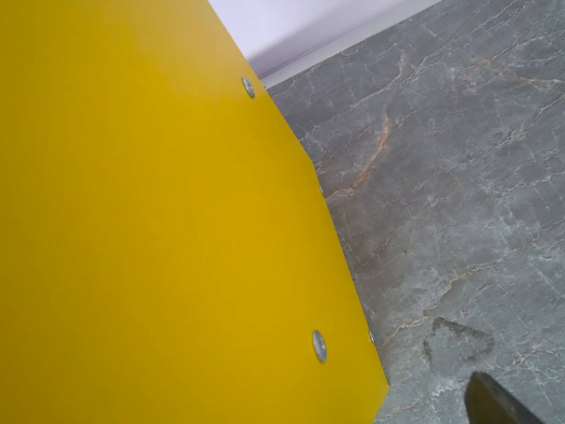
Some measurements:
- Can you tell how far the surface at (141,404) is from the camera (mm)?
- 47 mm
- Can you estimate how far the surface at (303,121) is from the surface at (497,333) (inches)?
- 9.9 in
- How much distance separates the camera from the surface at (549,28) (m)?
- 0.241 m
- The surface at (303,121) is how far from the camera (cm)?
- 32.2 cm
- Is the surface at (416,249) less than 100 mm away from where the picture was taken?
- no
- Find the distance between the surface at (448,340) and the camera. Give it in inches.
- 8.0 in
